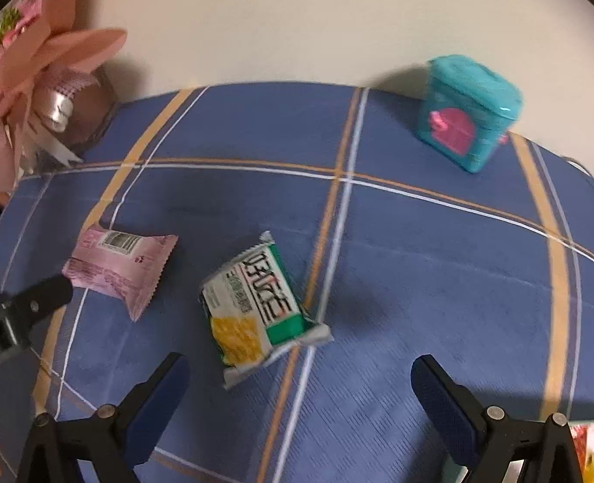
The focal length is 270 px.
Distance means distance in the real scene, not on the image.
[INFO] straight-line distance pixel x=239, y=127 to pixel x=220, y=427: 10 in
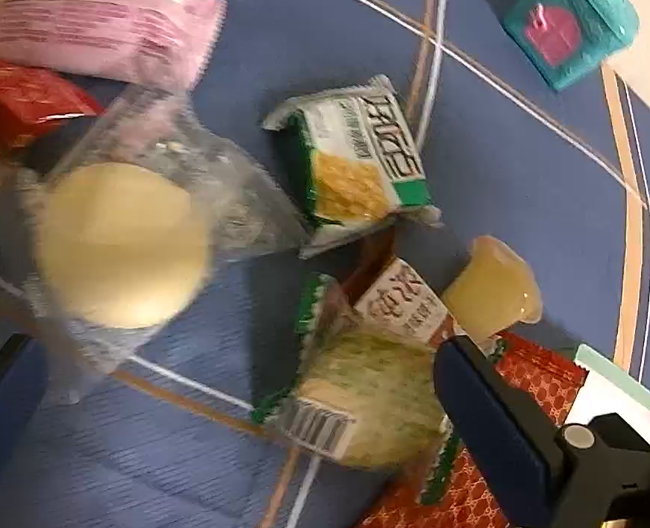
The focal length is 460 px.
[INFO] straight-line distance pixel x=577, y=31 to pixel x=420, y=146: 7 in
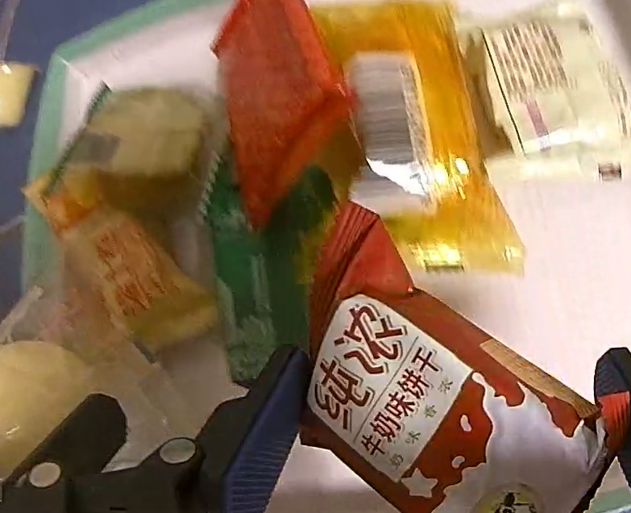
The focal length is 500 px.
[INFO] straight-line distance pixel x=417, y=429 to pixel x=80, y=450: 4 in
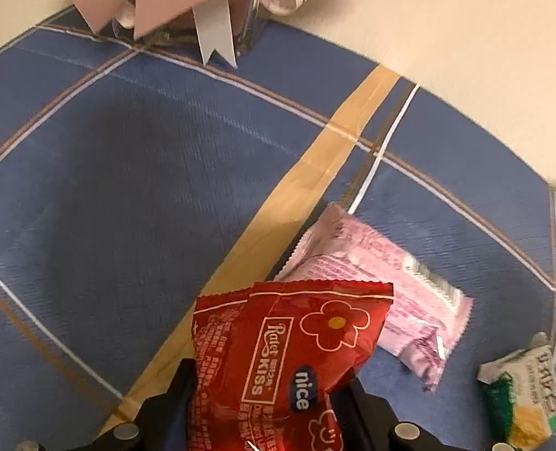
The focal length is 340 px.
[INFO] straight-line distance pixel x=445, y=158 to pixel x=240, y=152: 7 in
